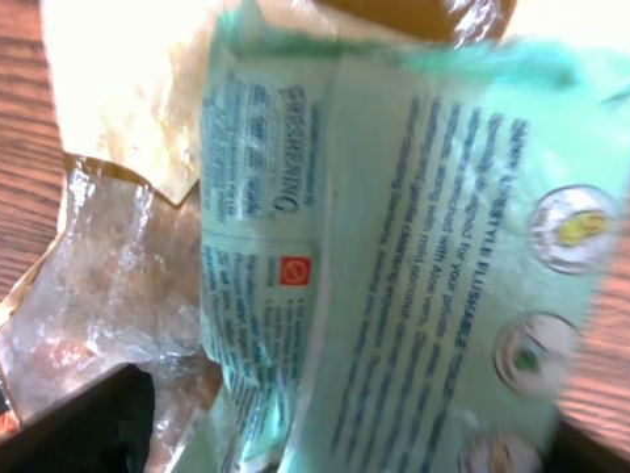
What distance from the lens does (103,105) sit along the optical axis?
4.73 inches

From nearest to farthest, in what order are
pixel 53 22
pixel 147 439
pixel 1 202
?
pixel 147 439, pixel 53 22, pixel 1 202

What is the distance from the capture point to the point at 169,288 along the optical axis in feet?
0.407

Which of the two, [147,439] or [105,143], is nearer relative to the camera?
[147,439]

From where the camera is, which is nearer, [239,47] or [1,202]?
[239,47]

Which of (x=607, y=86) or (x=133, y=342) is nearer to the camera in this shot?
(x=607, y=86)

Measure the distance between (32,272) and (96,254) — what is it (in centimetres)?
3.3

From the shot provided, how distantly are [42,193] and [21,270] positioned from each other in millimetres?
31

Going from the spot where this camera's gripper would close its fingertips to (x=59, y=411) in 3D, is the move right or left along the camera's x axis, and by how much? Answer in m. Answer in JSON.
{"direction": "left", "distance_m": 0.039}

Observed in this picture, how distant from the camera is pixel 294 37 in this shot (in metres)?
0.104

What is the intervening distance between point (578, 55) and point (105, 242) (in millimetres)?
135

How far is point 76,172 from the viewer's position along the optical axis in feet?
0.425

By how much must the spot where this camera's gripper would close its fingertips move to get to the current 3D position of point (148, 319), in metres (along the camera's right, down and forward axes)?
(-0.047, -0.009, 0.031)

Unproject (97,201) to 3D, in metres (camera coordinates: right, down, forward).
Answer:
(-0.066, -0.011, 0.129)

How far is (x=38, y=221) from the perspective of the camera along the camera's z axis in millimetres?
138

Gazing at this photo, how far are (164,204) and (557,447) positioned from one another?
0.108 m

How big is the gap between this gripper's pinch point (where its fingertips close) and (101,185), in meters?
0.085

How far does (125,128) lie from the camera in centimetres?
12.0

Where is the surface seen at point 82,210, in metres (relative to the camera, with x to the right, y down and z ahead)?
(-0.073, -0.008, 0.131)

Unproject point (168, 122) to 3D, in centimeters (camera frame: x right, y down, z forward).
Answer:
(-4.0, -3.1, 11.6)

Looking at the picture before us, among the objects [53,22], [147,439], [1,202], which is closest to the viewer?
[147,439]

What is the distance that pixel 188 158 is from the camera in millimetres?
118

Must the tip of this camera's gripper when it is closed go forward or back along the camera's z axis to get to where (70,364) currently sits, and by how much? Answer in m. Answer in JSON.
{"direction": "forward", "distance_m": 0.036}

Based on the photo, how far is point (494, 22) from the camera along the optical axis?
10.1cm

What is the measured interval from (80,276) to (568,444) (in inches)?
5.15

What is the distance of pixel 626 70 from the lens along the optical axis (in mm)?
102

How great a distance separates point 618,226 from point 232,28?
114 millimetres
